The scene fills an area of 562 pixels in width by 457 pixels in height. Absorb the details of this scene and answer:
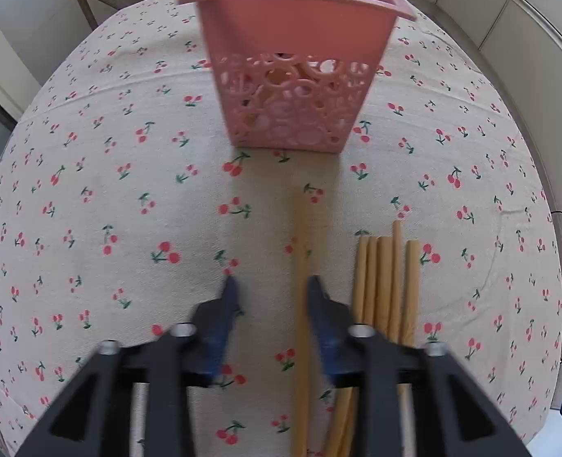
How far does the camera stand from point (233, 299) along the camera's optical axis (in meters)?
0.10

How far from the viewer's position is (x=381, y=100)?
164mm

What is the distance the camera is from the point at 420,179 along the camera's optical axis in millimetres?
146

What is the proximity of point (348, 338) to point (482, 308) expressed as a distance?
0.12 metres

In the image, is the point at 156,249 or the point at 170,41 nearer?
the point at 156,249

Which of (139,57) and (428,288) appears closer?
(428,288)

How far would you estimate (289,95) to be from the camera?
0.336ft

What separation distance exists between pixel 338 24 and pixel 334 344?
4.18 inches

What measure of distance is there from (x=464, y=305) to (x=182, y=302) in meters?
0.17

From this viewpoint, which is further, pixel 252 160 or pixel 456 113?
pixel 456 113

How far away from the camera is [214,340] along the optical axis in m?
0.08

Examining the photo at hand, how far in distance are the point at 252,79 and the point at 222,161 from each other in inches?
2.42

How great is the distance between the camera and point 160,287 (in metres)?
0.12

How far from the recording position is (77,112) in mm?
158

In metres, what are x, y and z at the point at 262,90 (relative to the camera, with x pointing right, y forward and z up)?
(-0.008, 0.100, 0.061)

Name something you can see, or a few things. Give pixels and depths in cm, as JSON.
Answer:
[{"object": "basket", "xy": [295, 91], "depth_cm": 10.0}]

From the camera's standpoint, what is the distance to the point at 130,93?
0.16m

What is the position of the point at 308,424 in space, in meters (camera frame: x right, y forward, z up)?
(0.015, 0.105, -0.105)
